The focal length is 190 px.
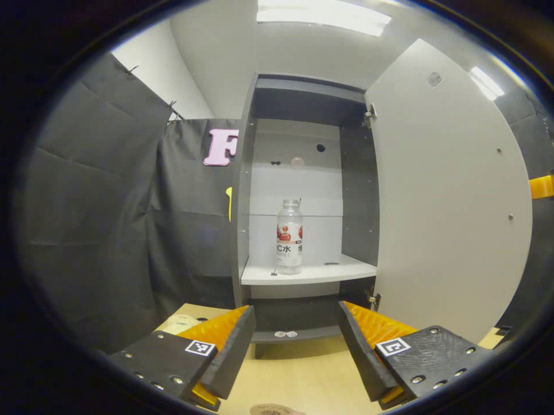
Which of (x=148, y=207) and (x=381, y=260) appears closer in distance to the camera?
(x=381, y=260)

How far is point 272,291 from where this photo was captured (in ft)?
1.95

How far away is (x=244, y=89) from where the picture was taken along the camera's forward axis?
2.18 meters

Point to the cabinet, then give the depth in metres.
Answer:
(299, 98), 0.483 metres

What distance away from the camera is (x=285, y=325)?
0.43m

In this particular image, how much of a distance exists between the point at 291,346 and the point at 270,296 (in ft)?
0.75

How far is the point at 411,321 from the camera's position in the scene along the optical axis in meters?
0.23

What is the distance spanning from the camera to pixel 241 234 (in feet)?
1.38

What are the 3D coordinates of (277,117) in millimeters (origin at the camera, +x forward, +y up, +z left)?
(664, 412, 7)

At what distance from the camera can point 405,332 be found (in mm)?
67

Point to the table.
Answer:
(299,374)

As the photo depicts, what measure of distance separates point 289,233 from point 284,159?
37.2 centimetres

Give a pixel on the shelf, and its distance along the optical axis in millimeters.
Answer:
(322, 272), 417 millimeters

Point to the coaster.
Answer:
(270, 410)

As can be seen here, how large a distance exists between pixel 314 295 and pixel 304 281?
0.31 m

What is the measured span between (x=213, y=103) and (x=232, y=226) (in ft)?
10.24

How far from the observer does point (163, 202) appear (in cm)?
89.5

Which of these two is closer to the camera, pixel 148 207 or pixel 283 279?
pixel 283 279

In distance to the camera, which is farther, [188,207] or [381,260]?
[188,207]

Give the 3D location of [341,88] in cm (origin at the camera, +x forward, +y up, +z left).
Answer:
(44.6, 43.7, -19.5)

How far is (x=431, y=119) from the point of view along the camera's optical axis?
0.701 feet

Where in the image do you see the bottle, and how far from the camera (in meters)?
(289, 236), 0.416 meters
